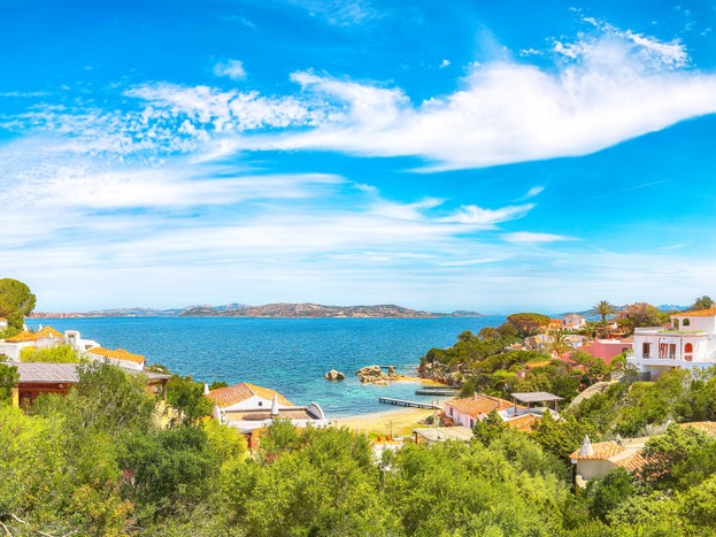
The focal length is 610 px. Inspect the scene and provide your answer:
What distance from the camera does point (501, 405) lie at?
43.8m

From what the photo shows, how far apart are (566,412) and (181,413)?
24521 mm

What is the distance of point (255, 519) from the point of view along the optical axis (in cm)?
1449

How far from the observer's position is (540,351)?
73644 millimetres

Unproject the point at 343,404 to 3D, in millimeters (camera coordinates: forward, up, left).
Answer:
(66201, -14616, 1542)

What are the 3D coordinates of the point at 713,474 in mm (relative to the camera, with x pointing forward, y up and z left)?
(18211, -6345, -10941)

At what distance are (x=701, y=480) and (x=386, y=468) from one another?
33.1ft

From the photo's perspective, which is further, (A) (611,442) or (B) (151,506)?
(A) (611,442)

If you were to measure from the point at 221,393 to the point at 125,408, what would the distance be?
15252 mm

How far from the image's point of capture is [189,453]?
1784 centimetres

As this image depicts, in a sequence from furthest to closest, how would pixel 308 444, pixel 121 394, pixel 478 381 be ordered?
pixel 478 381 > pixel 121 394 > pixel 308 444

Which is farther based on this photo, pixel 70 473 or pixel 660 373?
pixel 660 373

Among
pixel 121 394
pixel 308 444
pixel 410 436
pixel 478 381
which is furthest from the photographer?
pixel 478 381

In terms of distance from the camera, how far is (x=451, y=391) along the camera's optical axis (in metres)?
74.6

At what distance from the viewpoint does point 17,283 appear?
74.9 meters

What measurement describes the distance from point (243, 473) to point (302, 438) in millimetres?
3577

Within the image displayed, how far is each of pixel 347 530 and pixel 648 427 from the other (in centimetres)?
2278

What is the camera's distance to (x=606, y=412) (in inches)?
1467

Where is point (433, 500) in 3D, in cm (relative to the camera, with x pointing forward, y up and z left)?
(1517, -579, -190)

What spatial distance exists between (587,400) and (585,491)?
23.0m

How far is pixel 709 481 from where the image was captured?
16877 mm

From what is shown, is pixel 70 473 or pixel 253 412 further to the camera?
pixel 253 412

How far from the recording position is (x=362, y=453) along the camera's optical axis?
19.2 metres
